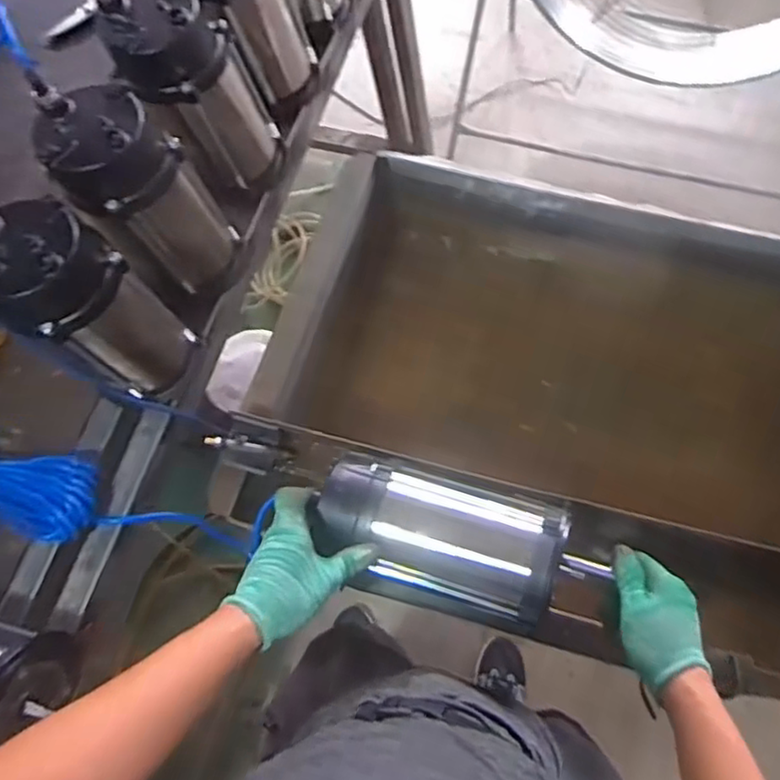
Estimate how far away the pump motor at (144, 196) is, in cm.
75.4
